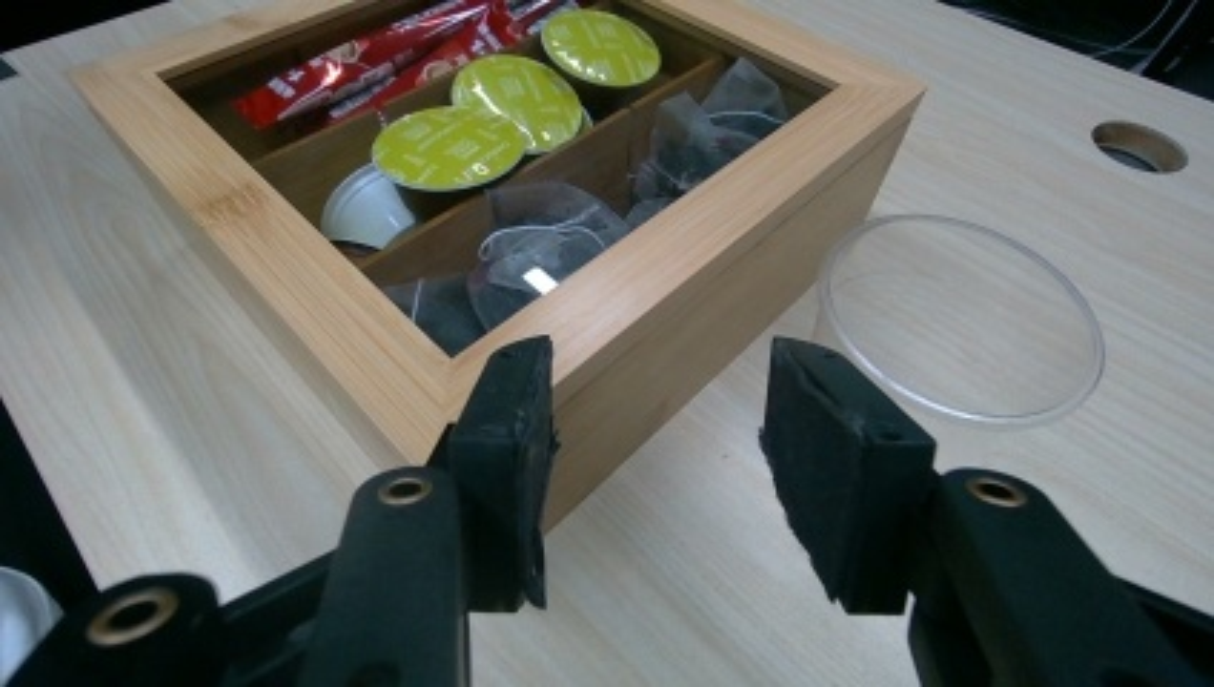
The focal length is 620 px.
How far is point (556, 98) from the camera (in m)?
0.258
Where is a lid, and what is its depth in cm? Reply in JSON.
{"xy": [599, 50], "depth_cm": 26.8}
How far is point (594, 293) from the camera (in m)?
0.168
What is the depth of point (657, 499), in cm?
22.6
